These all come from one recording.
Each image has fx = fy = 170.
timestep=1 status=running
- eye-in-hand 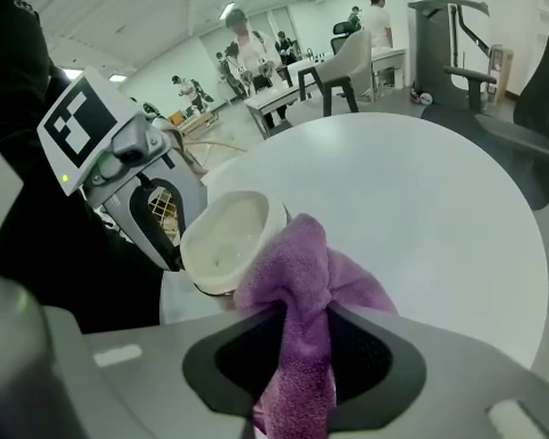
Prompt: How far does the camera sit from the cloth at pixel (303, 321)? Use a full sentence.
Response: The estimated depth of the cloth at pixel (303, 321) from the camera is 9.6 centimeters.

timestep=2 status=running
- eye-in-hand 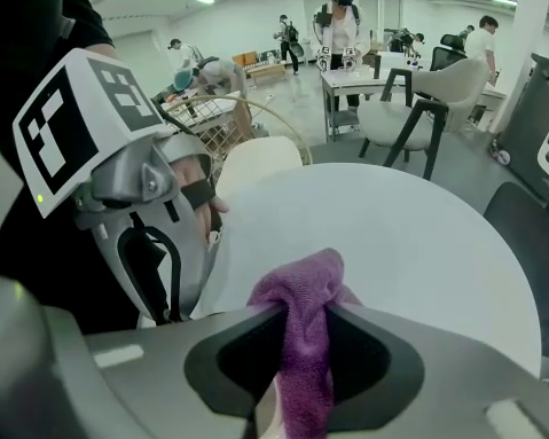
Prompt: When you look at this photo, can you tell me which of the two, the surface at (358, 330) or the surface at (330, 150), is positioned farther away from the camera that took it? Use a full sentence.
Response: Depth comparison of the surface at (358, 330) and the surface at (330, 150): the farther is the surface at (330, 150).

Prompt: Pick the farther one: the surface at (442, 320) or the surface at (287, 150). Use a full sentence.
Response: Between the surface at (442, 320) and the surface at (287, 150), the more distant from the lens is the surface at (287, 150).

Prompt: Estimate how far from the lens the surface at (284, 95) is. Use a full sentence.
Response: The surface at (284, 95) is at a depth of 296.9 centimeters.

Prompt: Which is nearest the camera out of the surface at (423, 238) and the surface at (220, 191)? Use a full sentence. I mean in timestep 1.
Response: Out of the surface at (423, 238) and the surface at (220, 191), closest to the camera is the surface at (423, 238).

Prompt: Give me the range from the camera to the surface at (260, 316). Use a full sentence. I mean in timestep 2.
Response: The depth at the surface at (260, 316) is 8.9 centimeters.

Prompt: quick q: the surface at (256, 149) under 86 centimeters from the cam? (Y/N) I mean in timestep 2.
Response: Y

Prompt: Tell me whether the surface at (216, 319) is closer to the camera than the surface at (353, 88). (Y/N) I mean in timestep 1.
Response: Y

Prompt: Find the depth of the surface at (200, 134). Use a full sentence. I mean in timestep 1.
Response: Measured from the camera, the surface at (200, 134) is 437.6 centimeters away.

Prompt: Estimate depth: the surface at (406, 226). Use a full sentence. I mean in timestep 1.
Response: The camera is separated from the surface at (406, 226) by 13.7 centimeters.

